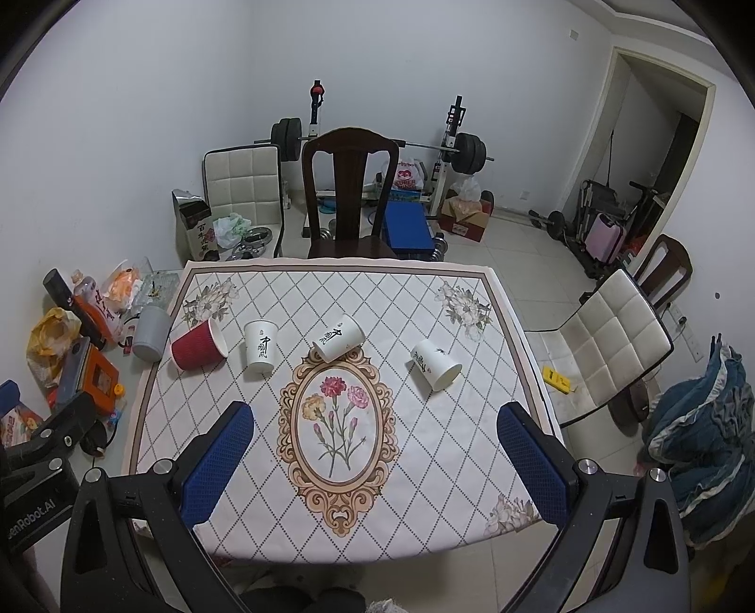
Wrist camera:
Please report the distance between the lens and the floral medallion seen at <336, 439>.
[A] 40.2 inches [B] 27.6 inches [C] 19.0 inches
C
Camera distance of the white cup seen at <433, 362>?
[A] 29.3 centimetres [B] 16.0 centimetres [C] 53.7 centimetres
C
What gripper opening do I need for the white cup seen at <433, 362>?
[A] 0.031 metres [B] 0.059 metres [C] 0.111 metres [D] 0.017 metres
B
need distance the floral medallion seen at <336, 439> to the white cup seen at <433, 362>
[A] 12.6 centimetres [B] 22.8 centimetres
B
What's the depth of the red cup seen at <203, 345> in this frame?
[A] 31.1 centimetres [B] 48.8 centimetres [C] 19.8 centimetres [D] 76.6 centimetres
B
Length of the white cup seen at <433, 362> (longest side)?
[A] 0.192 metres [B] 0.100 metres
B
